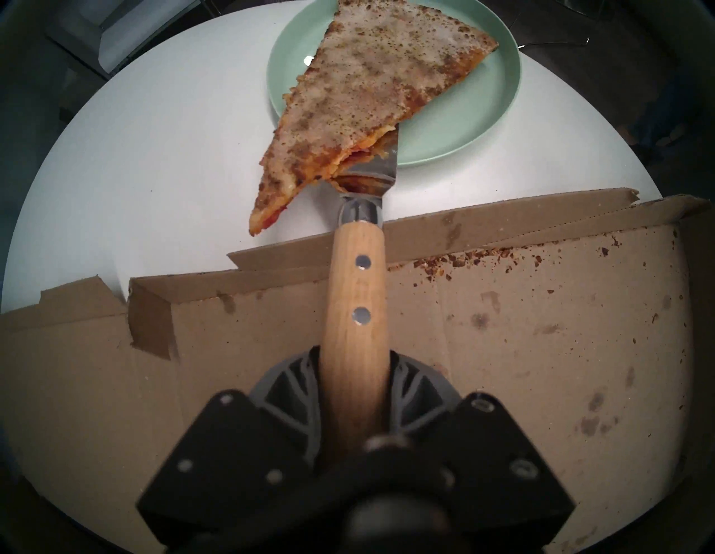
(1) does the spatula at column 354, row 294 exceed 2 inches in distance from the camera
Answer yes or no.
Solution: Yes
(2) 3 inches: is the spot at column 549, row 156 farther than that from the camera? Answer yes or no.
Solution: Yes
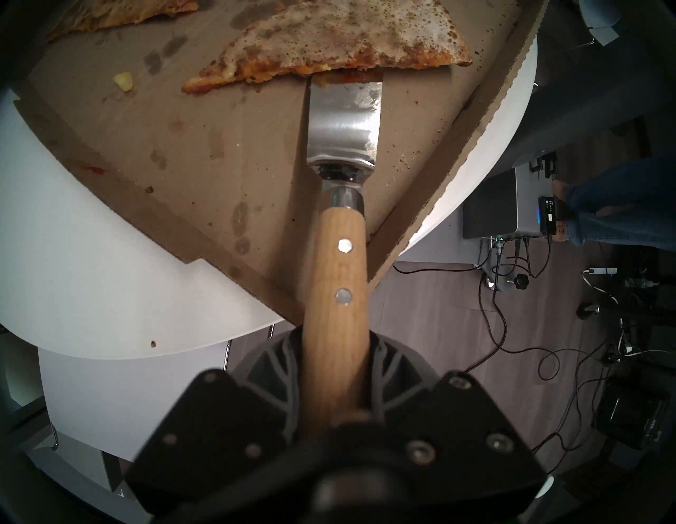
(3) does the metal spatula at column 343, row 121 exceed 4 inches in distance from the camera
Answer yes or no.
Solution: Yes
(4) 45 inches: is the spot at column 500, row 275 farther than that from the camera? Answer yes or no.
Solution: No
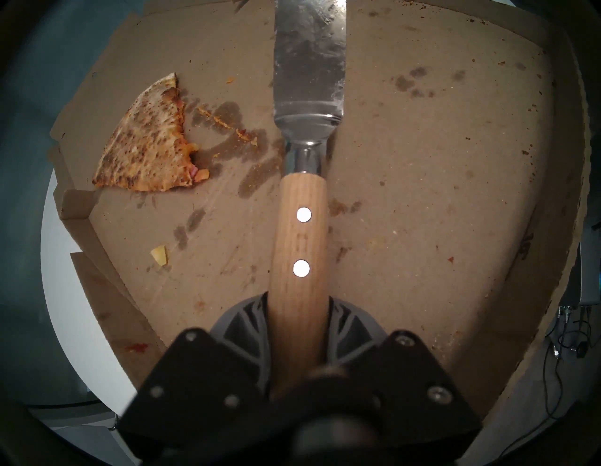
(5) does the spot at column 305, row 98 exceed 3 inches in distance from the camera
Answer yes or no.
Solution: Yes
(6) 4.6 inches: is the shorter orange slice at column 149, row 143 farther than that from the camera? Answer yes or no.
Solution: Yes
